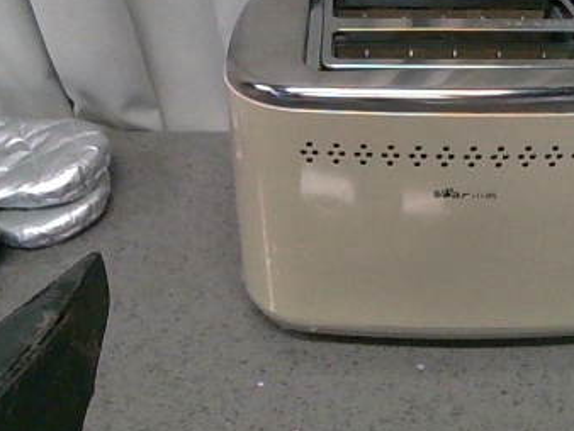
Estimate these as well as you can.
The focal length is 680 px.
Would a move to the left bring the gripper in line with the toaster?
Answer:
No.
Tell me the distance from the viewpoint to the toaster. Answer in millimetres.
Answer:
330
